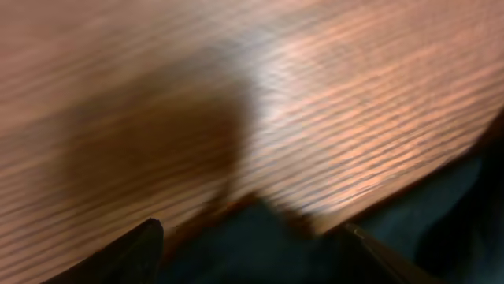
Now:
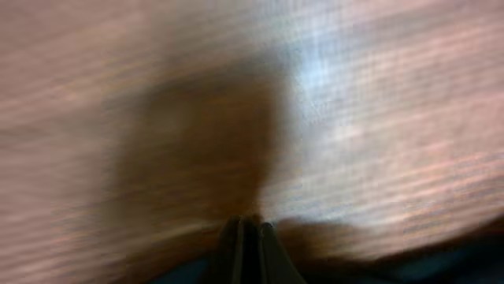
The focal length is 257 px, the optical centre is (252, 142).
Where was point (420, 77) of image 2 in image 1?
[325, 56]
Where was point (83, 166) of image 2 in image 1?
[23, 182]
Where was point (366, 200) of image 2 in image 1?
[299, 171]
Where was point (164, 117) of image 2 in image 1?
[99, 123]
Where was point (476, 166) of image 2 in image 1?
[385, 126]
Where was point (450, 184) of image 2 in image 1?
[368, 144]
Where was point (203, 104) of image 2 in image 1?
[135, 105]
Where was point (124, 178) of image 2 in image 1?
[69, 188]
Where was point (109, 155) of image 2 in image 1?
[49, 167]
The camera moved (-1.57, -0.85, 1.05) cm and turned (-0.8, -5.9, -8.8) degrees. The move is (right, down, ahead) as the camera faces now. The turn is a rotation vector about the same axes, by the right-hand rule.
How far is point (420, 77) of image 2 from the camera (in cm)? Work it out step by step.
Match in image 1: (325, 56)
Lens distortion: small
With the camera's turn undone = (325, 56) rotated by (0.8, 5.9, 8.8) degrees = (368, 63)
Disparity in x = 368 − 420 = -52 px
Pixels from centre = 368 − 252 = 116 px
Depth = (focal length × move right − pixels from centre × move ahead) / disparity = (257 × (-1.57) − 116 × 1.05) / (-52) = (-403.49 − 121.8) / (-52) = -525.29 / (-52) = 10.1 cm
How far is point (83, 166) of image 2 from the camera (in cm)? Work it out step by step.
Match in image 1: (23, 182)
Lens distortion: small
With the camera's turn undone = (23, 182) rotated by (0.8, 5.9, 8.8) degrees = (64, 145)
Disparity in y = 145 − 166 = -21 px
Pixels from centre = 145 − 142 = 3 px
Depth = (focal length × move down − pixels from centre × move ahead) / disparity = (257 × (-0.85) − 3 × 1.05) / (-21) = (-218.45 − 3.15) / (-21) = -221.6 / (-21) = 10.6 cm
